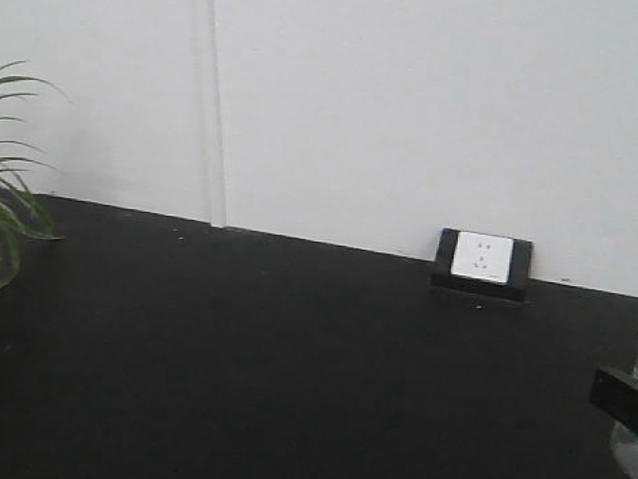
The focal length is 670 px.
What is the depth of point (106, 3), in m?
1.214
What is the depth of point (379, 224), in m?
1.183
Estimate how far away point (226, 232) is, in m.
1.293
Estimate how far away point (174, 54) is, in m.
1.202
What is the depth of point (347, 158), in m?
1.157
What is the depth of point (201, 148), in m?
1.247
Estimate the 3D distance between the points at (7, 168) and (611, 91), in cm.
120.3
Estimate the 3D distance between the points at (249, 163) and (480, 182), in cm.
41.6
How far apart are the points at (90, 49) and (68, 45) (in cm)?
5.0
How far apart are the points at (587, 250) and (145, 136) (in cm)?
82.1
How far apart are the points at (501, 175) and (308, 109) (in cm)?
34.2
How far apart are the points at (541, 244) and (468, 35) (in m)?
0.358
